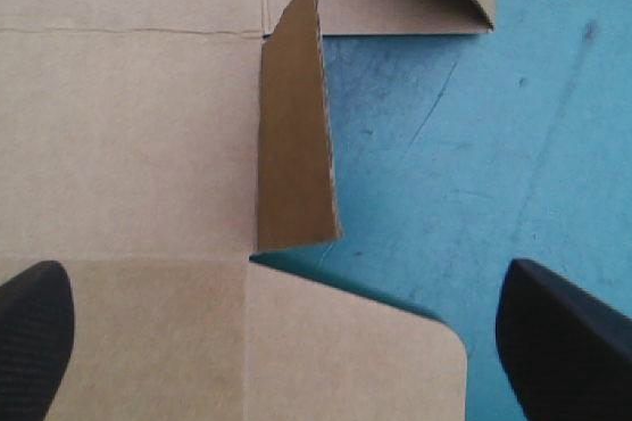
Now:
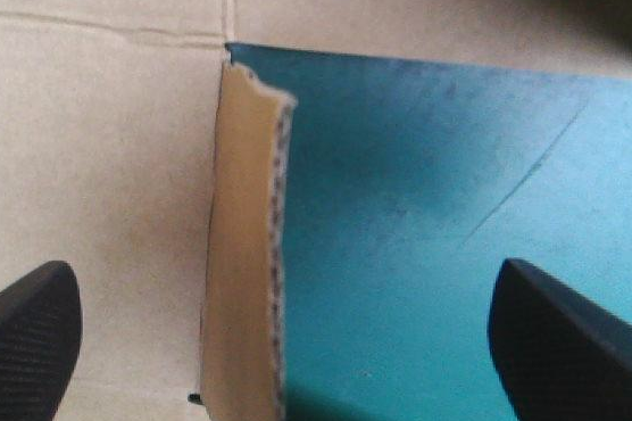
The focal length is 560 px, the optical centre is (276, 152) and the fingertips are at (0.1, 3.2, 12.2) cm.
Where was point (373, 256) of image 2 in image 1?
[357, 164]
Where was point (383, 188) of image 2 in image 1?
[357, 117]
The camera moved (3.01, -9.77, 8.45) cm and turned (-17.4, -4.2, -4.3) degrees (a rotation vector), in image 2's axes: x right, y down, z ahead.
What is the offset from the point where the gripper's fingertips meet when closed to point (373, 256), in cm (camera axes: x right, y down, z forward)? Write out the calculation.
Same point in image 1: (357, 164)
Lens distortion: small
Without the rotation = (357, 164) rotated by (17.4, 4.2, 4.3) degrees = (409, -3)
Shift in y = -3 - 256 = -259 px
Pixels from centre = -3 - 152 = -155 px
Depth = (focal length * move down - pixels from centre * move ahead) / shift = (560 * (-9.77) - (-155) * 8.45) / (-259) = (-5471.2 - (-1309.75)) / (-259) = -4161.45 / (-259) = 16.1 cm
Right of the camera = (x - centre x) * depth / focal length = (373 - 276) * 16.1 / 560 = 2.8 cm
Down from the camera = (y - centre y) * depth / focal length = (256 - 152) * 16.1 / 560 = 3.0 cm
Offset = (right, down, depth) - fingertips = (2.8, 3.0, 16.1) - (0.1, 3.2, 12.2) = (2.7, -0.2, 3.9) cm
Between the fingers? no
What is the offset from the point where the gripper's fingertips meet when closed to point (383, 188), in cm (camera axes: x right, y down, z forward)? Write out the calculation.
Same point in image 1: (357, 117)
Lens distortion: small
Without the rotation = (357, 117) rotated by (17.4, 4.2, 4.3) degrees = (416, -56)
Shift in y = -56 - 188 = -244 px
Pixels from centre = -56 - 152 = -208 px
Depth = (focal length * move down - pixels from centre * move ahead) / shift = (560 * (-9.77) - (-208) * 8.45) / (-244) = (-5471.2 - (-1757.6)) / (-244) = -3713.6 / (-244) = 15.2 cm
Right of the camera = (x - centre x) * depth / focal length = (383 - 276) * 15.2 / 560 = 2.9 cm
Down from the camera = (y - centre y) * depth / focal length = (188 - 152) * 15.2 / 560 = 1.0 cm
Offset = (right, down, depth) - fingertips = (2.9, 1.0, 15.2) - (0.1, 3.2, 12.2) = (2.8, -2.2, 3.0) cm
Between the fingers? no
